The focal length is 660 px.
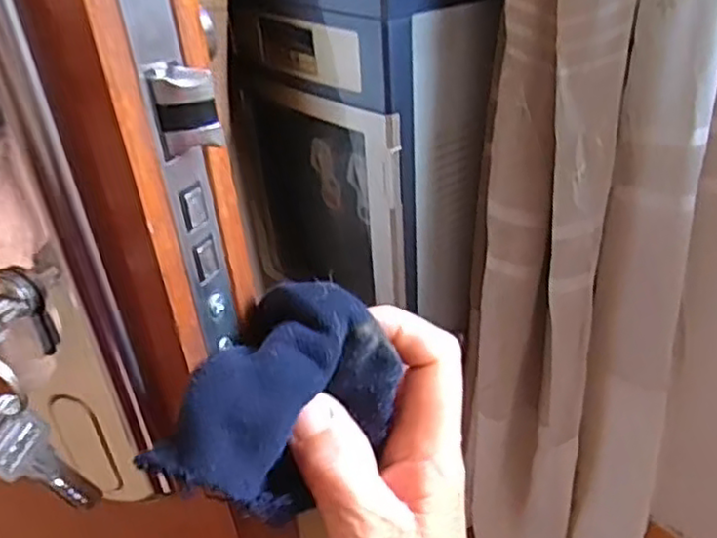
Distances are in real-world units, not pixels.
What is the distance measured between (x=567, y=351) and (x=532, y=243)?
5.68 inches

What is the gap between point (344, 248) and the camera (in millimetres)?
958

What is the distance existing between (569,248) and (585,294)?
0.236 ft

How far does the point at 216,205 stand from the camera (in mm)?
218

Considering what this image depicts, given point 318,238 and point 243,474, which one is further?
point 318,238

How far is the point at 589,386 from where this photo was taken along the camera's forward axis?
81.9 centimetres

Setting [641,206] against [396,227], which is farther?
[396,227]

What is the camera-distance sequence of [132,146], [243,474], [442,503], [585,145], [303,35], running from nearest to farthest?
[132,146] < [243,474] < [442,503] < [585,145] < [303,35]

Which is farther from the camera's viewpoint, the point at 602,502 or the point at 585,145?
the point at 602,502

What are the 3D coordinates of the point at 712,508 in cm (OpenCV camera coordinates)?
(55.3, 37.2, 93.1)

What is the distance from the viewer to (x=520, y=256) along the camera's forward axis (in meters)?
0.79

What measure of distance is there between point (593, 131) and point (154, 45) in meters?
0.57

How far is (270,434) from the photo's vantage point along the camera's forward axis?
205 millimetres

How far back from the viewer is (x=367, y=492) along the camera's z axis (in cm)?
22.8

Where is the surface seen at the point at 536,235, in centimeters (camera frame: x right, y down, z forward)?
(21.3, -3.8, 77.2)

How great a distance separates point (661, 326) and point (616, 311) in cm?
5.9

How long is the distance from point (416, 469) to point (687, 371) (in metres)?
0.82

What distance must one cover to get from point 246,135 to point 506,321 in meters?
0.43

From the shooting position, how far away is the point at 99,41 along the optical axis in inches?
6.59

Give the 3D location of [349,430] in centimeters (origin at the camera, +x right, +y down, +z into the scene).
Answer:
(-0.2, 5.9, 23.6)

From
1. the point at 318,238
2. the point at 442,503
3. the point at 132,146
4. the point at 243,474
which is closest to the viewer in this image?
the point at 132,146

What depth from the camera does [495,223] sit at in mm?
789

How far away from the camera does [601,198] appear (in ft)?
2.36
